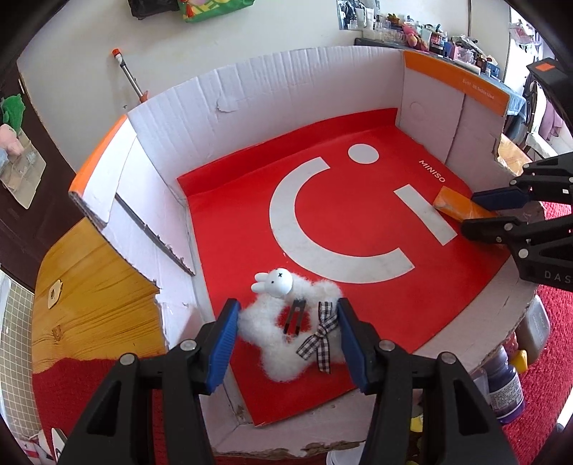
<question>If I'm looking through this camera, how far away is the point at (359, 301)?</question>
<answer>0.128 metres.</answer>
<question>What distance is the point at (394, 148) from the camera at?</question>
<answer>0.196 metres.</answer>
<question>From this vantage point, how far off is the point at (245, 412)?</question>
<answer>0.100 metres.</answer>
